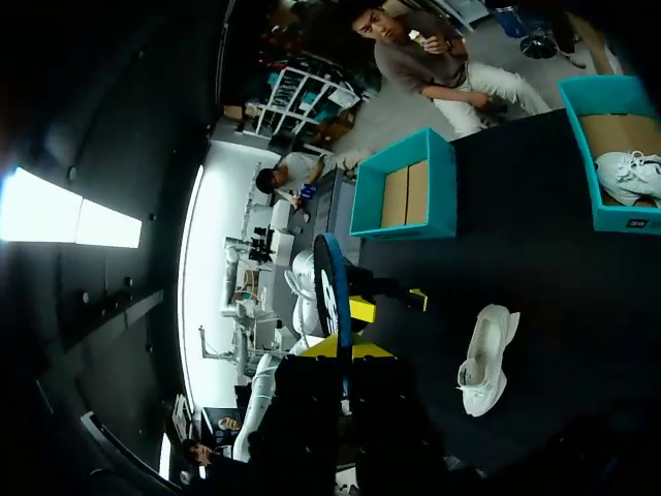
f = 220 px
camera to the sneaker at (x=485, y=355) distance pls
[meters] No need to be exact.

0.37 meters.

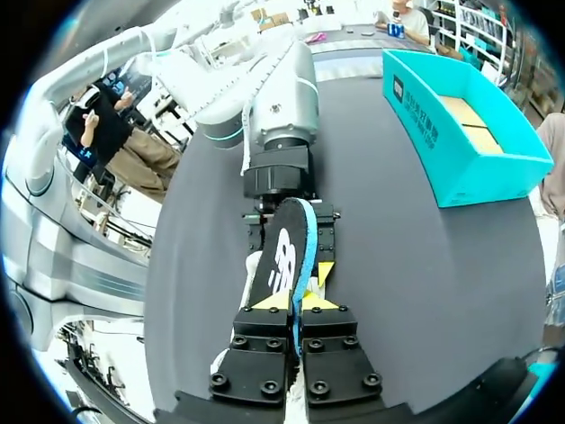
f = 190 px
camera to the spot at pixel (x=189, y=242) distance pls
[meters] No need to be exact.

0.38 meters.

